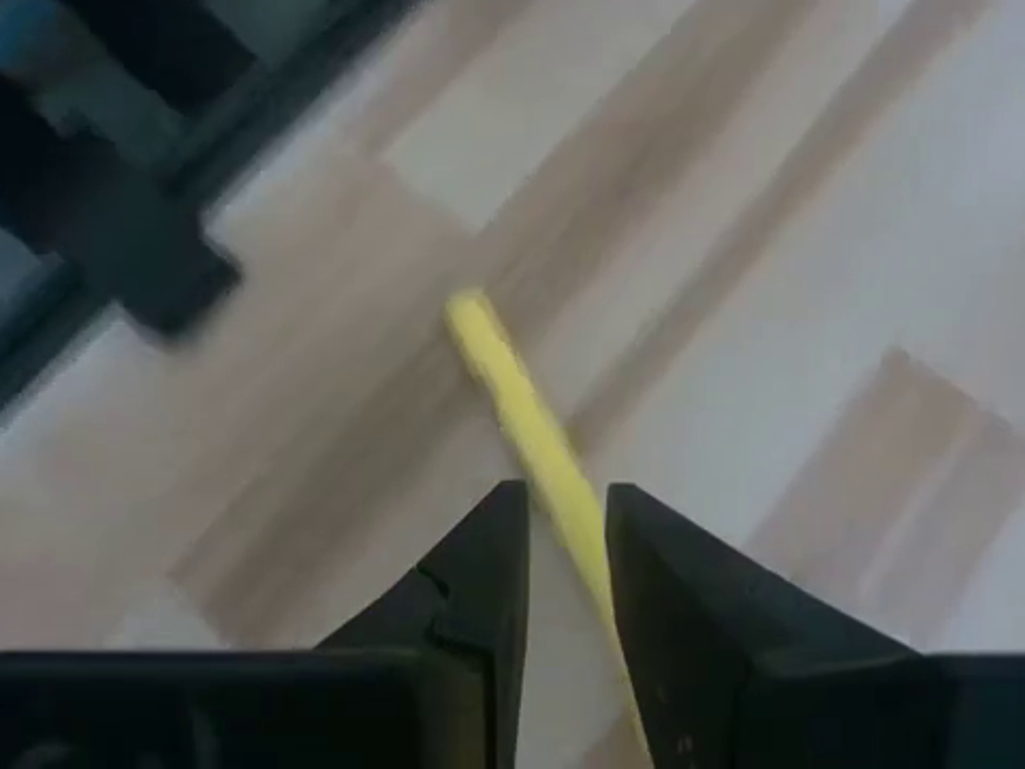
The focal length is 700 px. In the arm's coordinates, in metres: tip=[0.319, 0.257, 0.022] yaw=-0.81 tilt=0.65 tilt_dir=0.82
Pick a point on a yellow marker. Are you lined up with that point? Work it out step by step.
Yellow marker: at (530, 426)
Where the gripper would land if lowered vertically: (562, 528)
Offset right in the picture ≈ -0.007 m
Offset up in the picture ≈ 0.020 m
Picture right, in the arm's axes = (cos(yaw), sin(yaw)) = (cos(-0.81), sin(-0.81)) = (0.689, -0.724)
Picture up, in the arm's axes = (-sin(yaw), cos(yaw)) = (0.724, 0.689)
Move = offset right · picture right + offset up · picture up = -0.007 · (0.689, -0.724) + 0.020 · (0.724, 0.689) = (0.010, 0.019) m
New position = tip + move = (0.319, 0.257) + (0.010, 0.019) = (0.329, 0.276) m
Distance to move = √(0.010² + 0.019²) = 0.021 m
Lined up (within 0.02 m)? 0.021 ≥ 0.02, so no
